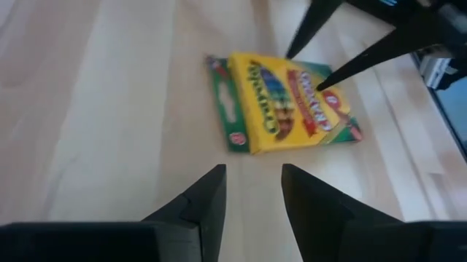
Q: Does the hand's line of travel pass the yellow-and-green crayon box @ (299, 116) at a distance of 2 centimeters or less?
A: No
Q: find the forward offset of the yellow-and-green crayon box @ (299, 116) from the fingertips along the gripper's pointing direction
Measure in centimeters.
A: 5.8
